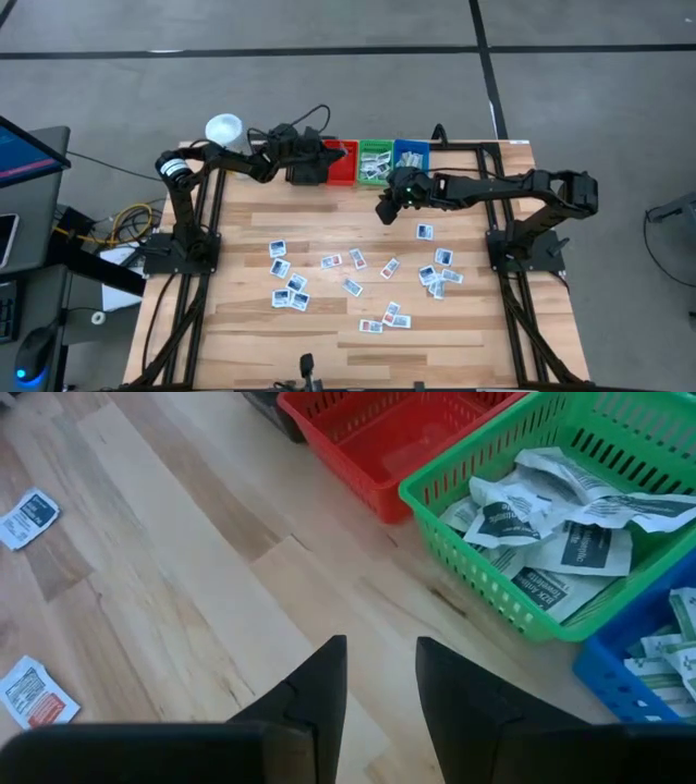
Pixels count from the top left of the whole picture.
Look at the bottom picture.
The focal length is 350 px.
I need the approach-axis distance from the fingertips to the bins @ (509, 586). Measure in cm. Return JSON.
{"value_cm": 5.0}

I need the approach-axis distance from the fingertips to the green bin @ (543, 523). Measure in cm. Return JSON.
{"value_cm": 9.5}

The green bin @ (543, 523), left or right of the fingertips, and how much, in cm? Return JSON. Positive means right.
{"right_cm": 9.5}

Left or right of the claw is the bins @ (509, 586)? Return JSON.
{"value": "right"}

